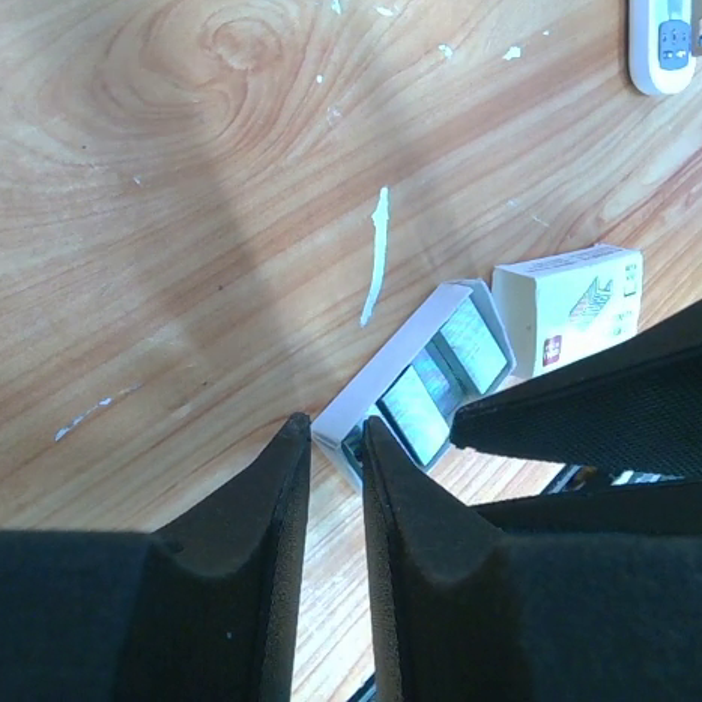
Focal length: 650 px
Question: side-to-side offset of the white box near <570, 295> from fingertips
Answer: The lateral move that lines the hand up with the white box near <570, 295> is 6.7 cm to the right.

Question: How far must the end effector move forward until its tips are level with the white box near <570, 295>?
Answer: Along where the gripper points, the separation between its tips and the white box near <570, 295> is 5.0 cm.

